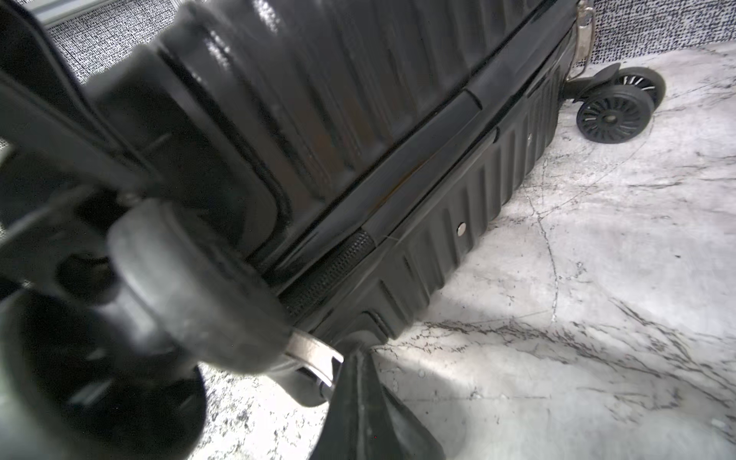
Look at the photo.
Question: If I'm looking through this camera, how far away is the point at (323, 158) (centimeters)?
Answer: 10.4

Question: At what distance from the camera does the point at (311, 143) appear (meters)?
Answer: 0.099

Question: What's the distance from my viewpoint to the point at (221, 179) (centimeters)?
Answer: 8.9

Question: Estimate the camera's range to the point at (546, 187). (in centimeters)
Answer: 25.2

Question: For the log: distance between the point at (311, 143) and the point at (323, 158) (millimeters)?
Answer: 8

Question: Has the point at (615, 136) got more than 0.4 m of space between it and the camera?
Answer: No

